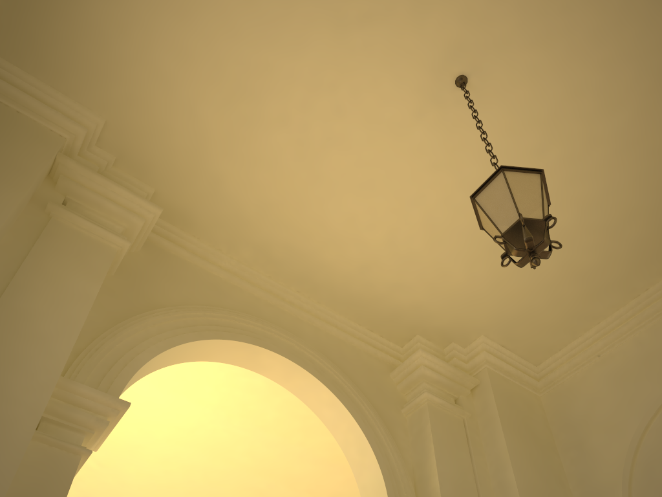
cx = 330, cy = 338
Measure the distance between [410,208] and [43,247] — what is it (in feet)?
11.0

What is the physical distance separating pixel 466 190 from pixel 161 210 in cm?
291

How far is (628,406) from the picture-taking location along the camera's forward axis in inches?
245

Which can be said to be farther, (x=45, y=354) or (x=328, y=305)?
(x=328, y=305)

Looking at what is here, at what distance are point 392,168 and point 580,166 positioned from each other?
1779 mm

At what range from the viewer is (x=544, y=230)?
3.15 metres

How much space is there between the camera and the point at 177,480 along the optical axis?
31.2ft

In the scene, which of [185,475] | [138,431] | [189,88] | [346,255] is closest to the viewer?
[189,88]

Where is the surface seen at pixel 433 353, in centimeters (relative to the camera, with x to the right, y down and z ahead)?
(127, 18, 702)

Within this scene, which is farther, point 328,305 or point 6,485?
point 328,305

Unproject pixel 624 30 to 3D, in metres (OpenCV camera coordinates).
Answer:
(2.34, -2.47, 4.52)

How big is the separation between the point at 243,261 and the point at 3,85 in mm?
2616

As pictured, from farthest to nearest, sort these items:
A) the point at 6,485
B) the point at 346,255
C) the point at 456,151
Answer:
the point at 346,255 → the point at 456,151 → the point at 6,485

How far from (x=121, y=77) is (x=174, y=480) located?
6.65m

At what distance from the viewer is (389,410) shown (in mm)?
6407

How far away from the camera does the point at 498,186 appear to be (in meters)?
3.30

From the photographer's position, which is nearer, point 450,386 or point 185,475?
point 450,386

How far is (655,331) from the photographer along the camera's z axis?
635cm

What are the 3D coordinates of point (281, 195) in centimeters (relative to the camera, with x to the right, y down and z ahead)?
(-49, -141, 559)

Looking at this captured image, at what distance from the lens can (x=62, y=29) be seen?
179 inches

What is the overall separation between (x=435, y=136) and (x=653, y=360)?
11.4 ft

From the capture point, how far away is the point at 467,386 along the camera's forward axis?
683 centimetres

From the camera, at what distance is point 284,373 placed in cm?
591
